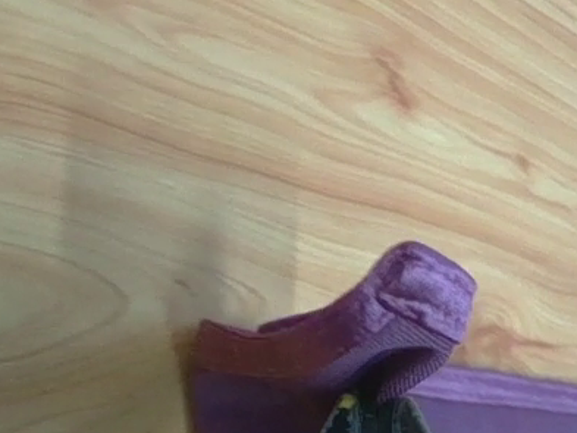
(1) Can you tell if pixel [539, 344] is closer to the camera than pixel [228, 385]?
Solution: No.
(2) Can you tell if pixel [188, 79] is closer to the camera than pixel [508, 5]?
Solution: Yes.
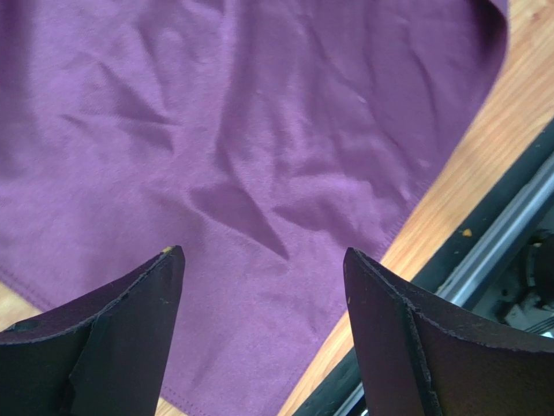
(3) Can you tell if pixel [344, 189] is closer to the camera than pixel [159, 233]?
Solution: No.
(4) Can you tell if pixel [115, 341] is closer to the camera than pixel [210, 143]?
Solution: Yes.
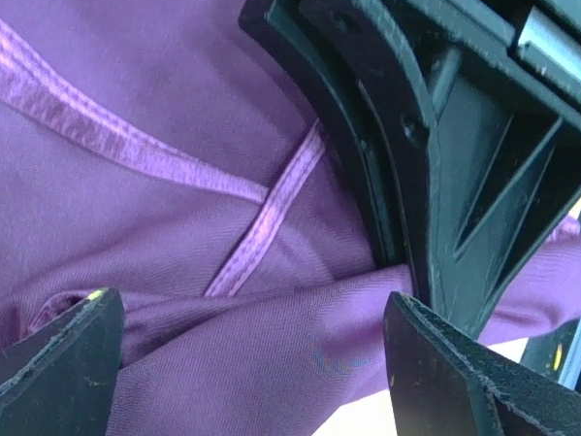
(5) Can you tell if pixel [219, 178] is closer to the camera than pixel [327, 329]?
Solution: No.
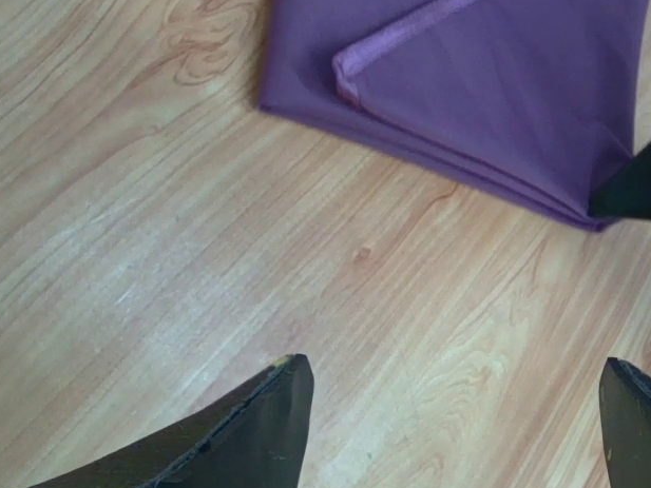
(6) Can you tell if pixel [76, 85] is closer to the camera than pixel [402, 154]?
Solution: Yes.
